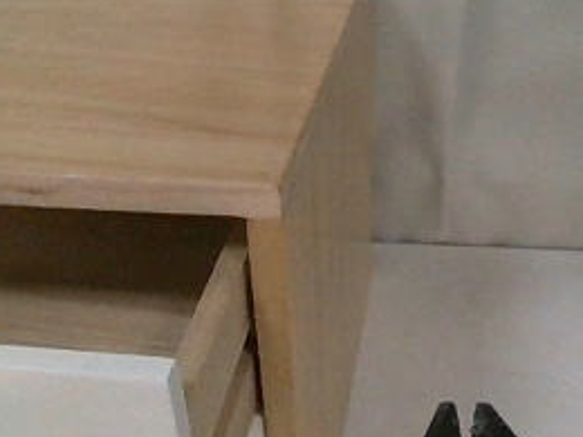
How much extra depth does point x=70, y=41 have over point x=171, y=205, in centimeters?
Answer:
Approximately 11.9 cm.
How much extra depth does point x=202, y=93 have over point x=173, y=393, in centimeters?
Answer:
Approximately 11.9 cm.
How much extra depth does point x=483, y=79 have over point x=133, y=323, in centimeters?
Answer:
Approximately 20.4 cm.
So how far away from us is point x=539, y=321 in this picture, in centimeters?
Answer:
Approximately 56.2 cm.
